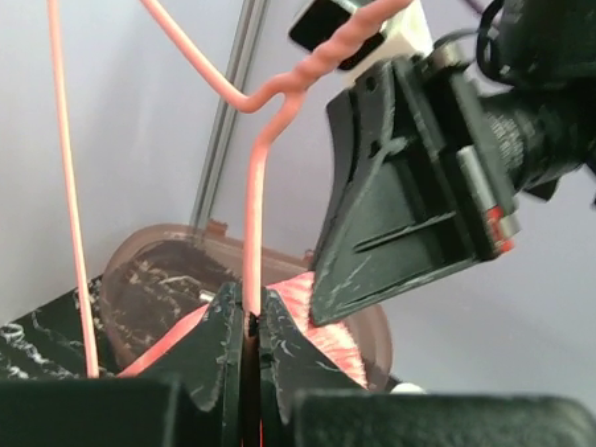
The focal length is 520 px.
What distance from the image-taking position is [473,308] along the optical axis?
83.5 cm

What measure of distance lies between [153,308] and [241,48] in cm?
45.4

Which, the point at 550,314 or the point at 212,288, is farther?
the point at 212,288

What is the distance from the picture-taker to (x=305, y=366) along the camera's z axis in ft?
0.29

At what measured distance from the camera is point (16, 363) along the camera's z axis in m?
0.66

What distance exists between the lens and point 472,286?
824mm

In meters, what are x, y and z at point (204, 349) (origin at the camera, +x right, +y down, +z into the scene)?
(-0.018, 0.024, 0.098)

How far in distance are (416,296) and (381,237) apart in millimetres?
678

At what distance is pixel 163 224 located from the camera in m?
0.95

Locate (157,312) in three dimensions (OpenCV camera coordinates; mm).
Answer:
(-229, 146, 826)

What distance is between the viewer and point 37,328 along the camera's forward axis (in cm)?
72.1

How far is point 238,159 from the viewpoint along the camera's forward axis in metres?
0.96

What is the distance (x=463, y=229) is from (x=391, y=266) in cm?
3.7

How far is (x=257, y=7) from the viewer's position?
0.82 meters

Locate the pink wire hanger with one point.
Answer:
(255, 217)

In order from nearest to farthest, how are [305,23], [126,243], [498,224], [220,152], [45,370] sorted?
[498,224]
[305,23]
[45,370]
[126,243]
[220,152]

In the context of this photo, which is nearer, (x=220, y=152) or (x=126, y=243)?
(x=126, y=243)

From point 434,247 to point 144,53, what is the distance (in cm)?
57.3
